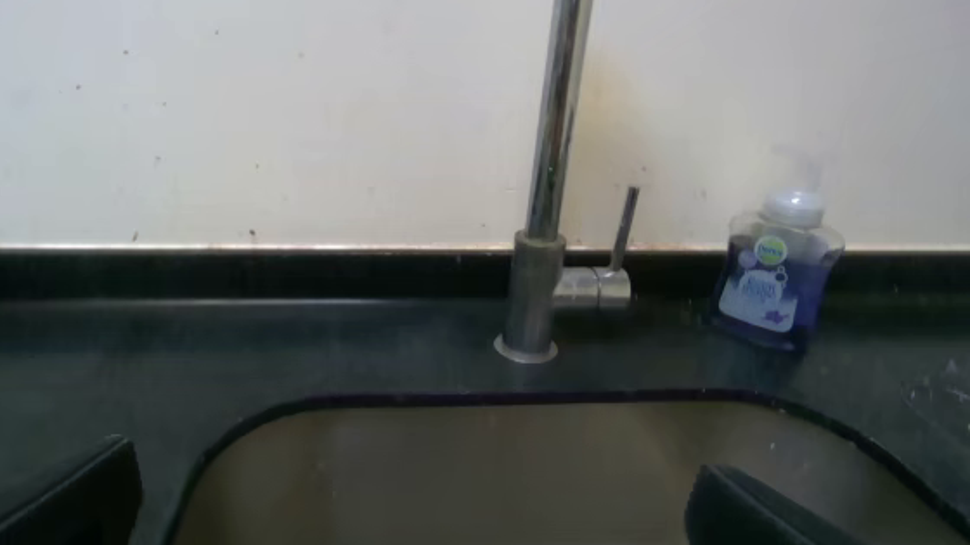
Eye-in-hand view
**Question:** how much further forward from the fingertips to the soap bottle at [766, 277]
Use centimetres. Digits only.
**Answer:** 27.6

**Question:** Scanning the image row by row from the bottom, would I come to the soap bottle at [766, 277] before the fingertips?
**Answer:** no

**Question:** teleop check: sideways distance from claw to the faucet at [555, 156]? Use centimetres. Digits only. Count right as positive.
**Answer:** 6.5

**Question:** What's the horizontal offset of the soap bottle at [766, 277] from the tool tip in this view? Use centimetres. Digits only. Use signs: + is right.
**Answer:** 22.7

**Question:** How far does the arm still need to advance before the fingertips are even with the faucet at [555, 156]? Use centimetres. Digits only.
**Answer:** 25.8

